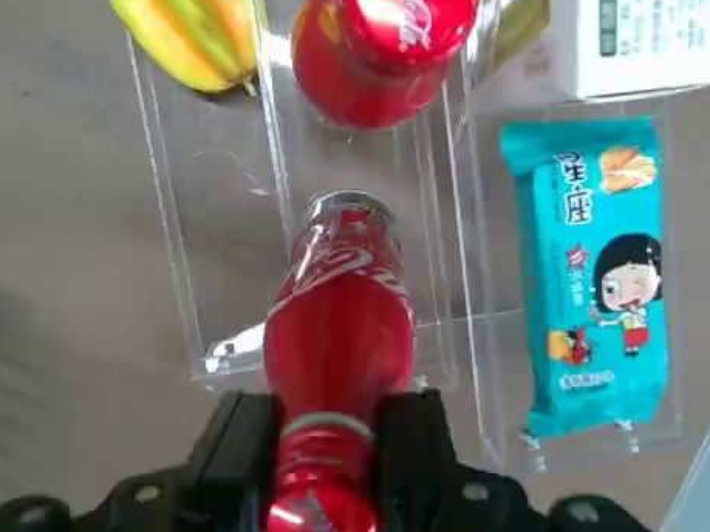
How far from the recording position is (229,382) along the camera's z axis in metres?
0.404

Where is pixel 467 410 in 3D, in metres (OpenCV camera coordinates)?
(0.080, 0.101, 0.424)

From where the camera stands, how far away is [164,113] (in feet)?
1.197

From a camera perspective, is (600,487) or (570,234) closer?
(570,234)

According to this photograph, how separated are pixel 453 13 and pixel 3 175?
338 millimetres

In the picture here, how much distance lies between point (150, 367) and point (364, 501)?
0.312 m

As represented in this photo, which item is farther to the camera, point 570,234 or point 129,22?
point 129,22

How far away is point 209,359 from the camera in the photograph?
1.313 feet

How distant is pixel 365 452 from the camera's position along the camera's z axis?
0.124 m

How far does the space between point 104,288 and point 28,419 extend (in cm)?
10.2

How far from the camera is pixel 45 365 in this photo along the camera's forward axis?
0.392 m

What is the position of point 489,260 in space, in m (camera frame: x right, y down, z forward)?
(0.091, -0.004, 0.402)

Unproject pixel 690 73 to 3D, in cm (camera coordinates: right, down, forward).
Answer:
(8.0, -4.6, 13.8)

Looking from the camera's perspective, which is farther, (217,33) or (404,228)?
(404,228)

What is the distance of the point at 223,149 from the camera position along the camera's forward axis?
37.2 centimetres

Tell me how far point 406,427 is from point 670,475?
0.415 metres

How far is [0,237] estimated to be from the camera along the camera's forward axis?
37.3 cm

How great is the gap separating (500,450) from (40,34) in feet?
1.329

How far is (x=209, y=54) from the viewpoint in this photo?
31.0 cm

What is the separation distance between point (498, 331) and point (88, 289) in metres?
0.271

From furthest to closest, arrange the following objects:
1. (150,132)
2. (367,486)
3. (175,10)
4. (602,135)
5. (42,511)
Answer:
(150,132), (175,10), (602,135), (367,486), (42,511)

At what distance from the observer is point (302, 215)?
1.261ft

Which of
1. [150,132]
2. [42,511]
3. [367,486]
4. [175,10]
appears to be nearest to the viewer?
[42,511]
